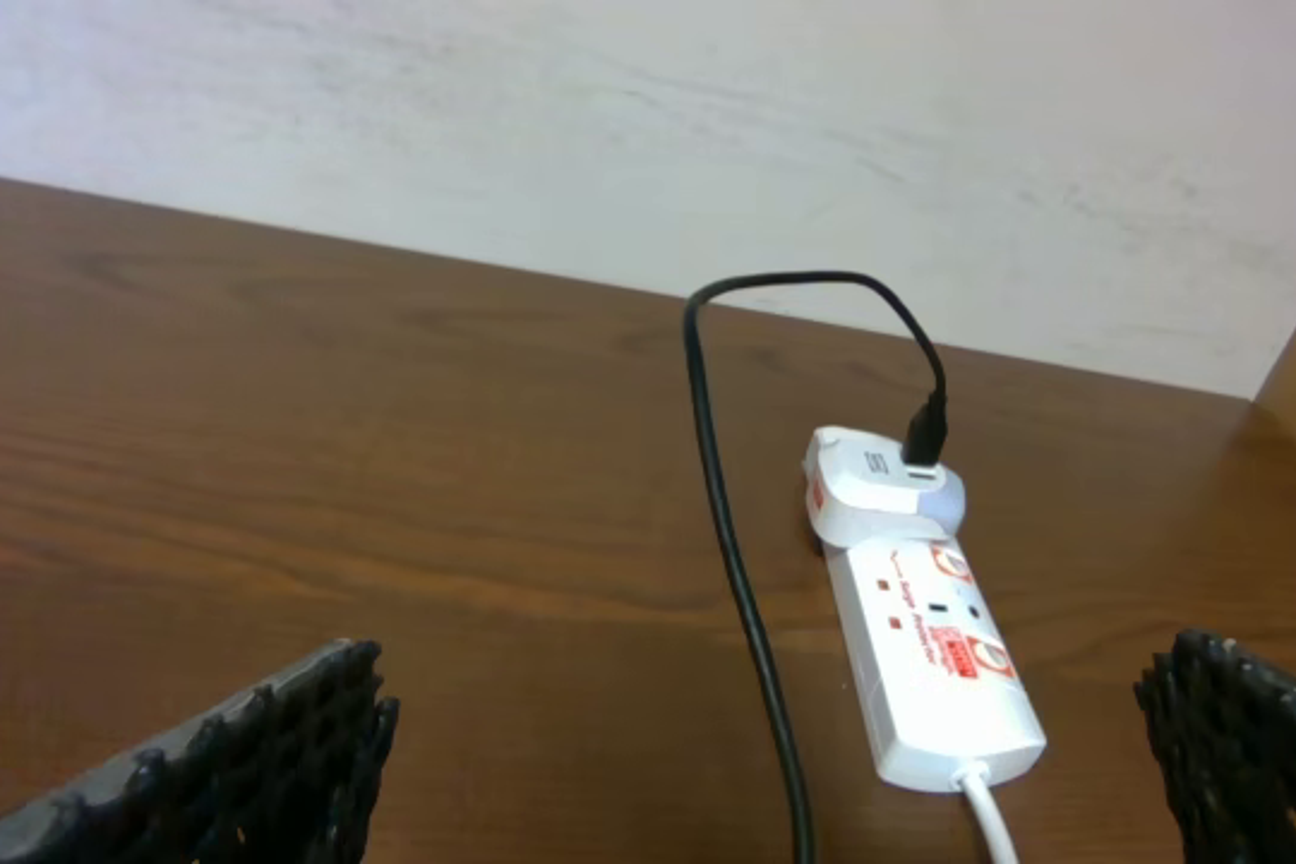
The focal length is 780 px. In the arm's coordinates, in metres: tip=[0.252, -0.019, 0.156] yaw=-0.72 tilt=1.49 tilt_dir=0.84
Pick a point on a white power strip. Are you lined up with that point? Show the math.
White power strip: pixel (956, 735)
Spot straight below the gripper: below the image
Offset right in the image ≈ 0.103 m
Offset up in the image ≈ 0.126 m
Image right, in the arm's axes = (cos(yaw), sin(yaw)) = (cos(-0.72), sin(-0.72)) = (0.752, -0.659)
Image up, in the arm's axes = (-sin(yaw), cos(yaw)) = (0.659, 0.752)
Move = offset right × image right + offset up × image up = 0.103 × (0.752, -0.659) + 0.126 × (0.659, 0.752) = (0.160, 0.027) m
Target = tip + move = (0.252, -0.019) + (0.160, 0.027) = (0.412, 0.008) m
Length of the move = √(0.160² + 0.027²) = 0.162 m
Lined up (within 0.02 m)? 0.162 ≥ 0.02, so no
